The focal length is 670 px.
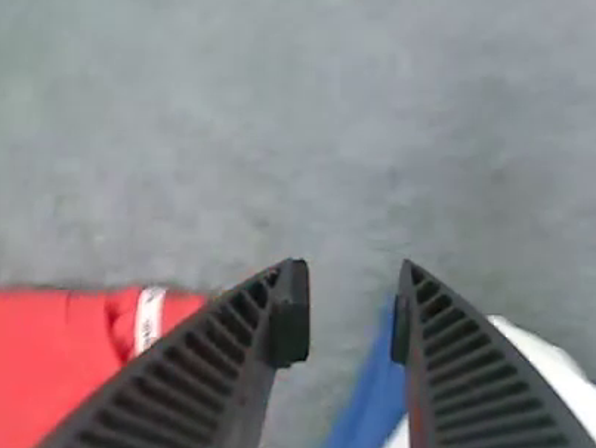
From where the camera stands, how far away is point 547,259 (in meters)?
0.346

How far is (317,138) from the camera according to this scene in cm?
35.4

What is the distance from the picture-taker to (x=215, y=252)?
336 mm

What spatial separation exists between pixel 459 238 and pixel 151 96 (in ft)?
0.583

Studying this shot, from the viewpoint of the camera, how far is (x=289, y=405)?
1.045 ft

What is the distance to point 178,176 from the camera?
34.4cm

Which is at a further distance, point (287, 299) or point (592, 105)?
point (592, 105)

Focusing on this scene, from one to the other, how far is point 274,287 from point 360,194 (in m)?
0.225

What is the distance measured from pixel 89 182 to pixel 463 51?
216 millimetres

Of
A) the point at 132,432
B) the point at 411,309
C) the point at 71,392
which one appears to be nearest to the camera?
the point at 132,432

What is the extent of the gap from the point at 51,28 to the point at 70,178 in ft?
0.281

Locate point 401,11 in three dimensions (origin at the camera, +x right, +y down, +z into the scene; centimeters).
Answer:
(6.0, -12.4, 37.8)

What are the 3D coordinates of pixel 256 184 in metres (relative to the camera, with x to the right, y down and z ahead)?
(-0.021, -0.021, 0.346)

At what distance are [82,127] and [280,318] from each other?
0.259 meters

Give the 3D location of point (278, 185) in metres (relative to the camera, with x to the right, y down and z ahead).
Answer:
(-0.010, -0.020, 0.347)

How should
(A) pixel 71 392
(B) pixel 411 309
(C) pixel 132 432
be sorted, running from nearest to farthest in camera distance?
(C) pixel 132 432
(B) pixel 411 309
(A) pixel 71 392

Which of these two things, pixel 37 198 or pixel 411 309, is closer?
pixel 411 309

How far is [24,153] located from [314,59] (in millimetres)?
157

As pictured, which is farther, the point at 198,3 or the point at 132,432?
the point at 198,3

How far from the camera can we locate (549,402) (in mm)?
92

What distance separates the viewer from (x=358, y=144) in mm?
355

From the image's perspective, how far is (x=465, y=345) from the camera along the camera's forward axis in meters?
0.106

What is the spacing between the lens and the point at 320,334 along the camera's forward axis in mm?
328
